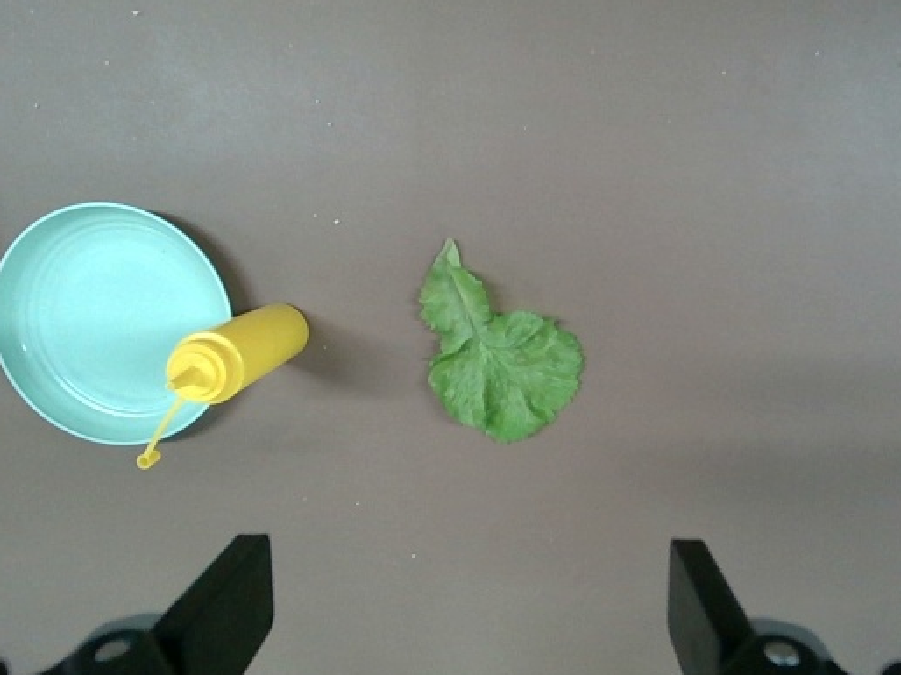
> If this picture were projected onto a screen, which side would the yellow squeeze bottle near [211, 365] be on for the audience in front: left or right?
Left.
> Which side of the green lettuce leaf needs a block so the yellow squeeze bottle near [211, 365] can't slide sideways into it, right or left, from the camera's view?
Left.
